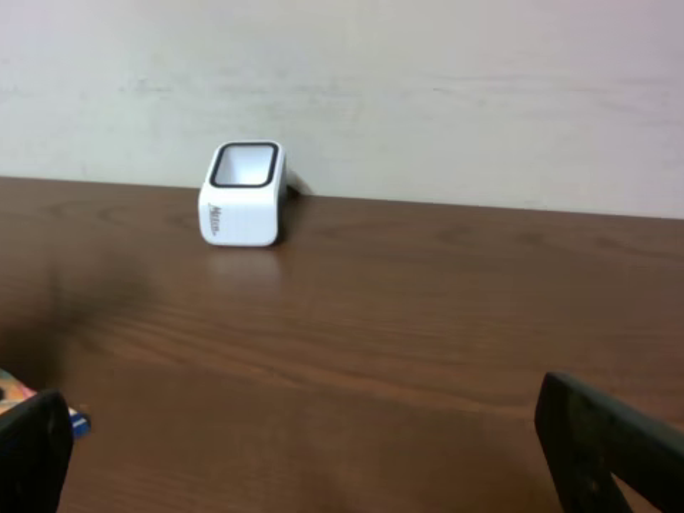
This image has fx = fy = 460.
hey which is further back, pixel (580, 252) or pixel (218, 468)
a) pixel (218, 468)
b) pixel (580, 252)
b
Could you check if pixel (463, 86) is closer to the camera than 20 cm?
a) Yes
b) No
b
So how far away from us is pixel (527, 107) in this picture?
a) 53.3 cm
b) 76.7 cm
a
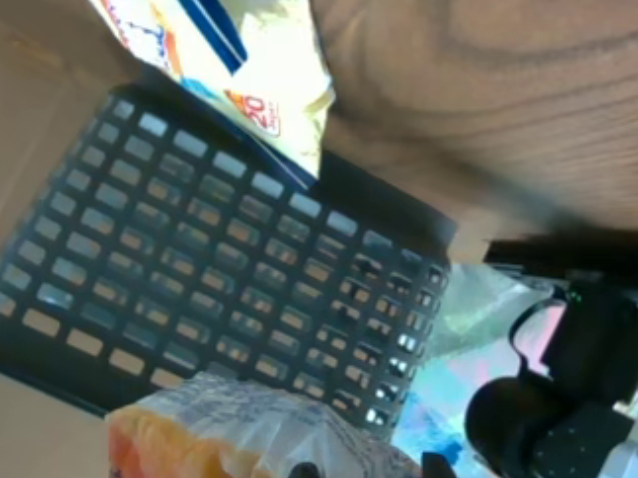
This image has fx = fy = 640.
hey which is further back, pixel (239, 281) or pixel (579, 380)
a) pixel (239, 281)
b) pixel (579, 380)
a
Could you check if pixel (30, 360) is closer to the camera than 20 cm?
a) No
b) Yes
a
So how far away from us is pixel (633, 228) in this picture?
a) 16.3 cm
b) 34.0 cm
b
